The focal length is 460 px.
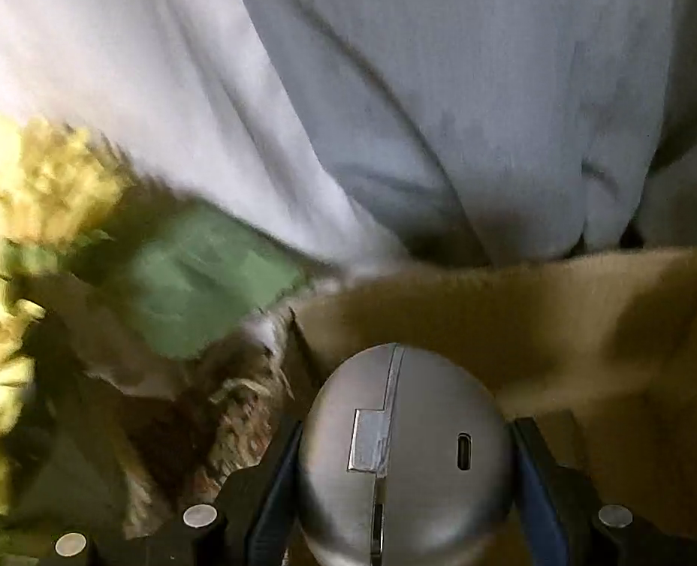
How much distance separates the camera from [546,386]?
252mm

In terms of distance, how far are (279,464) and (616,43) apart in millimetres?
204

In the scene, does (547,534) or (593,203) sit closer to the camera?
(547,534)

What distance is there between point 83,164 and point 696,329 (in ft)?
1.067

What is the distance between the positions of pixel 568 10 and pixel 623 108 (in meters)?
0.071

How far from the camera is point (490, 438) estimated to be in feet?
0.316

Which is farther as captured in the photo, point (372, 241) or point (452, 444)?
point (372, 241)

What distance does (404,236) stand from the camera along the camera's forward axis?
33.6 cm

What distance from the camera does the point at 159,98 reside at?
185 millimetres

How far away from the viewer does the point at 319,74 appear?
9.70 inches

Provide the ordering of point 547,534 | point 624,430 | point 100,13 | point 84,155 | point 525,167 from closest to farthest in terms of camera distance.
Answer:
point 547,534 → point 100,13 → point 84,155 → point 525,167 → point 624,430

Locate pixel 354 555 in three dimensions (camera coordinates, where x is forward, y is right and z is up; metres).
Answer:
(0.083, 0.000, -0.055)

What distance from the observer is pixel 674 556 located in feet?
0.178

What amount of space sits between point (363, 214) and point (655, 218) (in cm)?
19.1

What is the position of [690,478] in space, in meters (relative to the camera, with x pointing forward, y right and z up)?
(0.214, 0.215, -0.124)

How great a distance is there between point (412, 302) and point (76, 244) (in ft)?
0.454

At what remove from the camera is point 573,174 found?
208 millimetres

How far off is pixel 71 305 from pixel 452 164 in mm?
190

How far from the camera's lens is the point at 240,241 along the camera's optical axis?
0.221 metres

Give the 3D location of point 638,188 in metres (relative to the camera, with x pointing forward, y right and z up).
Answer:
(0.223, 0.164, 0.058)

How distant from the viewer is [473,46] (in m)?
0.153

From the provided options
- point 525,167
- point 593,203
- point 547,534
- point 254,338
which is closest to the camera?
point 547,534

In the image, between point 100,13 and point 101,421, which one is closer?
point 100,13
